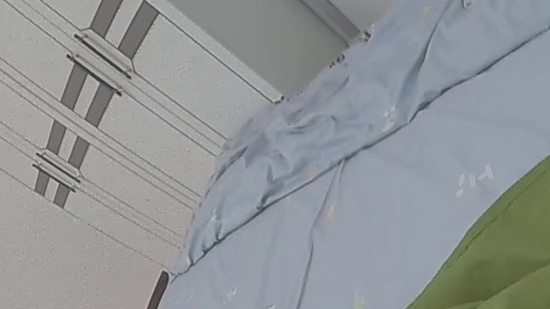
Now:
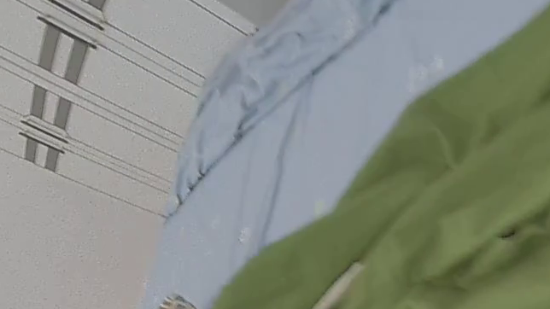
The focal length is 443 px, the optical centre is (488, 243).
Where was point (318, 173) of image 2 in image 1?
[352, 266]
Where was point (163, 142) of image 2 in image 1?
[177, 196]
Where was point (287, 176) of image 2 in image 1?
[317, 262]
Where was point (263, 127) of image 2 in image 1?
[289, 204]
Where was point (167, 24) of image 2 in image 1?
[195, 82]
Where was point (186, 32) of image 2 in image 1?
[213, 92]
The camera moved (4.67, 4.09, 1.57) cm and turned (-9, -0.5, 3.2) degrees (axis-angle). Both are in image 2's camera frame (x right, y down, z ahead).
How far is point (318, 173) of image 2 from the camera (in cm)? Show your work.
Same point in image 1: (352, 266)
Lens distortion: too large to triangulate
Estimated depth ≈ 53.9 cm
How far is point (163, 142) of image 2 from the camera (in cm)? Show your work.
Same point in image 1: (177, 196)
Lens distortion: too large to triangulate
Estimated depth ≈ 160.5 cm
